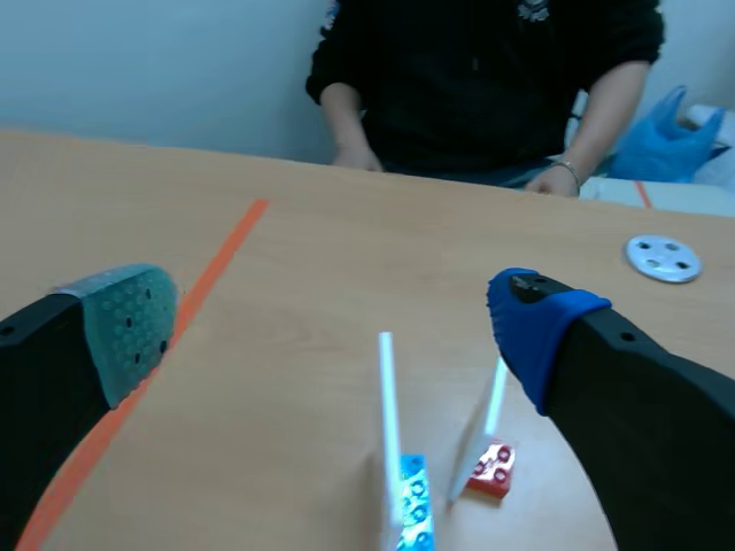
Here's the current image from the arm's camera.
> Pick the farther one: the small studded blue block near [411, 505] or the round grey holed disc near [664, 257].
the round grey holed disc
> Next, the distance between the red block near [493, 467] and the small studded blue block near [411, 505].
around 6.7 cm
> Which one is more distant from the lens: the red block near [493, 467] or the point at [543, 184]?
the point at [543, 184]
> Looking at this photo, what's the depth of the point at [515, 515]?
around 31.9 cm
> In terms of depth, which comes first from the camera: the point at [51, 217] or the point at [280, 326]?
the point at [280, 326]
